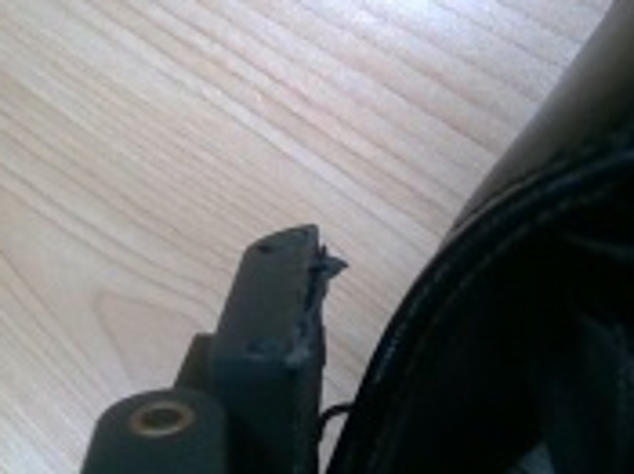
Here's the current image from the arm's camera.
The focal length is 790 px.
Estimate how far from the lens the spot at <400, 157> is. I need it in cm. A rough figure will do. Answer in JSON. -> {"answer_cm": 16}
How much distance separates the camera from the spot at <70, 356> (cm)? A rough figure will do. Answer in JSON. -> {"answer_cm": 18}
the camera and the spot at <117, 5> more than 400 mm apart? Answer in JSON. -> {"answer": false}
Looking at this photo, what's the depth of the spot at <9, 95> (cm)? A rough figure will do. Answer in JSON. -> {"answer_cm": 20}
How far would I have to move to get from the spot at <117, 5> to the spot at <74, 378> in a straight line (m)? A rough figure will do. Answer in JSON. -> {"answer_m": 0.09}
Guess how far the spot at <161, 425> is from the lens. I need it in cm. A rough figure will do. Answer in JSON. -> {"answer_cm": 7}
